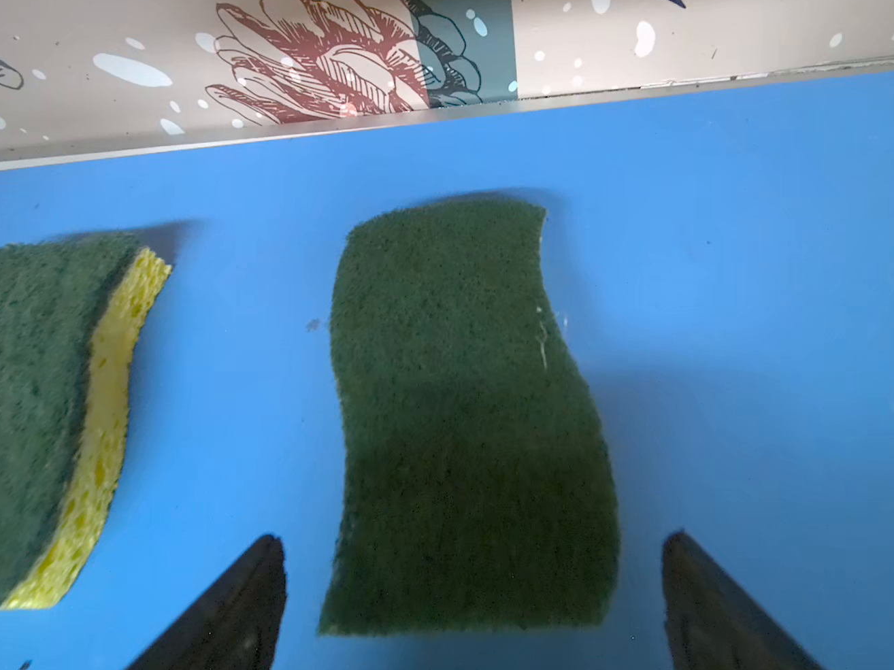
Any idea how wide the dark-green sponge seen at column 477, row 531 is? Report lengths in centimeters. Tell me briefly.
The dark-green sponge seen at column 477, row 531: about 6.8 cm.
